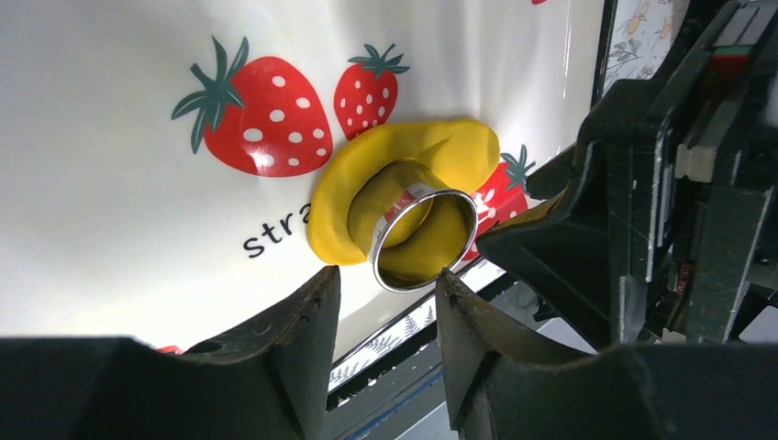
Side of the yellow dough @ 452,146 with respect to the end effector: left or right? right
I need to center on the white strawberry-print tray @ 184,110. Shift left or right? left
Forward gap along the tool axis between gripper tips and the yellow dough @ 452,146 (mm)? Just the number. 87
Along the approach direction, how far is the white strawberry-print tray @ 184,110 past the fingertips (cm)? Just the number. 3.6
